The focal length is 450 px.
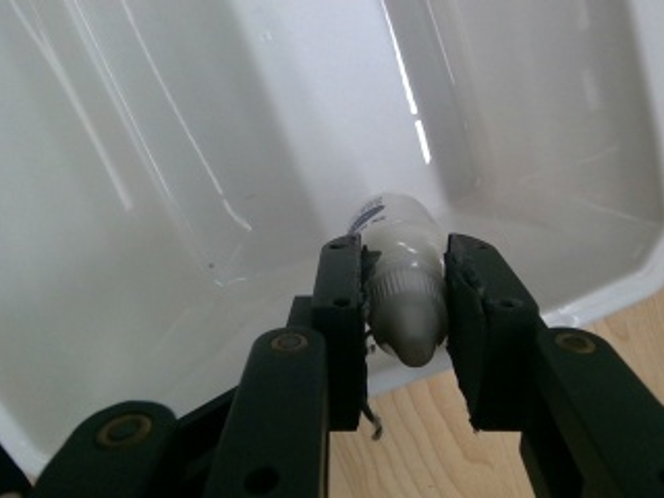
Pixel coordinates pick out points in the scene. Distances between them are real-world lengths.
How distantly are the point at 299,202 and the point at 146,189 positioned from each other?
0.244ft

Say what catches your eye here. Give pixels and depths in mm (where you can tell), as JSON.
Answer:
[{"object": "small bottle", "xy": [401, 281]}, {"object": "white bin", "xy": [117, 208], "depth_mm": 218}]

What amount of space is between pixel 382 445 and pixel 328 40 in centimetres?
21.7

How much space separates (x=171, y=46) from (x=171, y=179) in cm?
6.1

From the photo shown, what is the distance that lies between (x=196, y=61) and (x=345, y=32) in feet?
0.230

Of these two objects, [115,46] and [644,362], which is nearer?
[115,46]

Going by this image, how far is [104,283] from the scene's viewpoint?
0.182 metres

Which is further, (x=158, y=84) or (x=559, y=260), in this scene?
(x=158, y=84)

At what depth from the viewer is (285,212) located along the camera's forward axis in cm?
22.7

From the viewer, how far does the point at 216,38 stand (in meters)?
0.210

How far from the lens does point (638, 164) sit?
0.365 ft

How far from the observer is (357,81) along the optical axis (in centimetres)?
21.1

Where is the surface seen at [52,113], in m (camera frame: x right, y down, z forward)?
(-0.115, -0.057, 0.196)

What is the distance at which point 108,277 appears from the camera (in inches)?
7.33

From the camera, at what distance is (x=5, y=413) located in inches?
4.58

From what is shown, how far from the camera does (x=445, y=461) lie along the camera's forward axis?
25.9 cm

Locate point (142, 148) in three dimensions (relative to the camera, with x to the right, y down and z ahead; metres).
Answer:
(-0.090, -0.048, 0.223)

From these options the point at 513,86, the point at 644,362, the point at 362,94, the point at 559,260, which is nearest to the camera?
the point at 559,260
